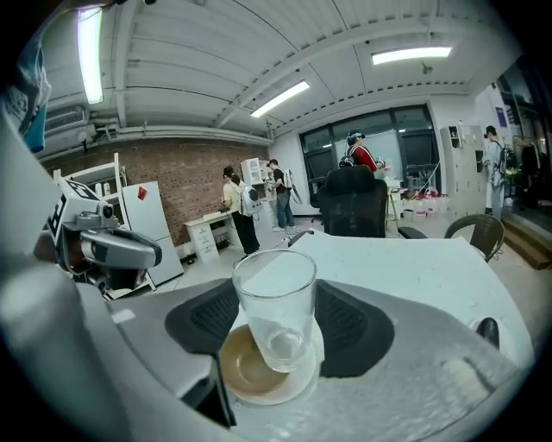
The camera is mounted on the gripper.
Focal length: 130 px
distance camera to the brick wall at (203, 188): 260.8 cm
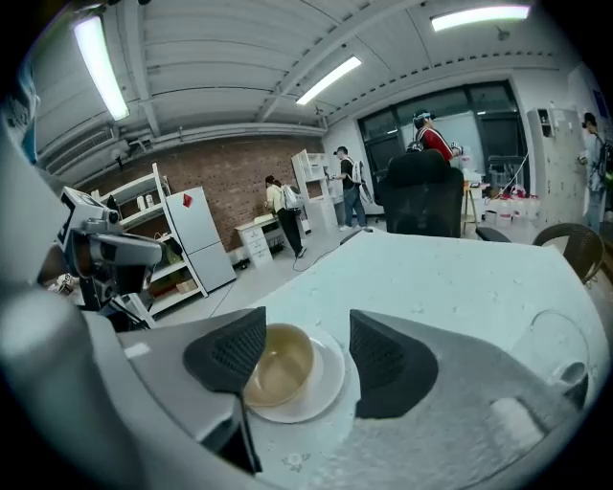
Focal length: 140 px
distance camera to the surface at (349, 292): 29.9 cm
